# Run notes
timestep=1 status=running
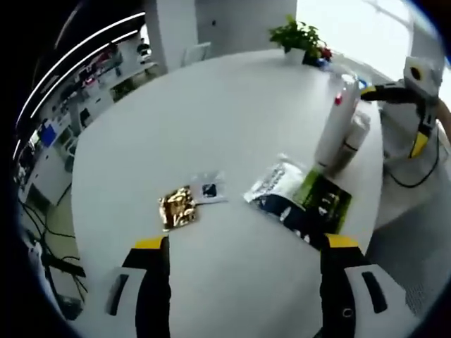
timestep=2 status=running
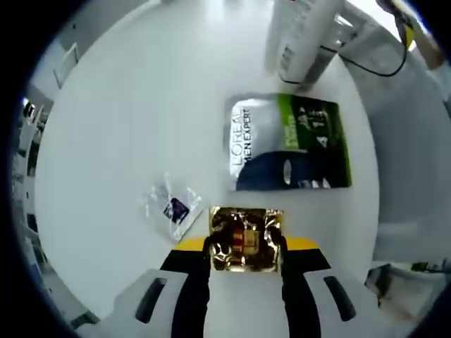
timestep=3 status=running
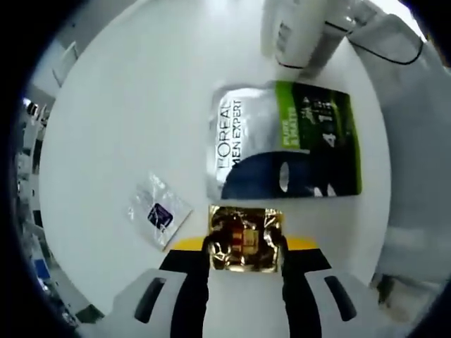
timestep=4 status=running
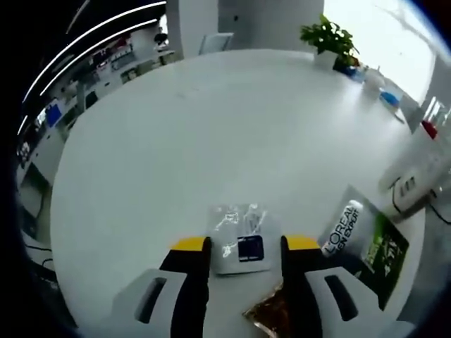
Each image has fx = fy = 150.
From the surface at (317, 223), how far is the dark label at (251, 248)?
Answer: 0.071 m
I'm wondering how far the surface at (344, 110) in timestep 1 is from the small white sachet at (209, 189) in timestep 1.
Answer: 0.224 m
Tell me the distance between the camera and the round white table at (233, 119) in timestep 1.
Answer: 0.347 m
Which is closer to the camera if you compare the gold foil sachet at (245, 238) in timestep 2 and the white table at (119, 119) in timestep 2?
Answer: The gold foil sachet
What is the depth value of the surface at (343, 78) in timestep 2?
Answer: 0.182 m
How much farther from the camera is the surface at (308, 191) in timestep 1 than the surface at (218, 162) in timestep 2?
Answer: 0.073 m
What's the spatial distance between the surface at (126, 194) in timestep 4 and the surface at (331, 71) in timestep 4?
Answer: 1.063 m
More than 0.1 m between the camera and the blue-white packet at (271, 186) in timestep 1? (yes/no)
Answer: Yes
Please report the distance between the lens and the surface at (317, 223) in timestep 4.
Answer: 0.130 m
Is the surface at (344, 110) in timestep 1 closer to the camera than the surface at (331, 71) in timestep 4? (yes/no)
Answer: Yes
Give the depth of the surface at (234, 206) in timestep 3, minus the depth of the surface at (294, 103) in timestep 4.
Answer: -0.144 m
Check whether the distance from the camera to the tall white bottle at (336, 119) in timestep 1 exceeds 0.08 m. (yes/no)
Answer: Yes
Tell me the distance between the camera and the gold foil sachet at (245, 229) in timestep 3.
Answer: 0.120 m
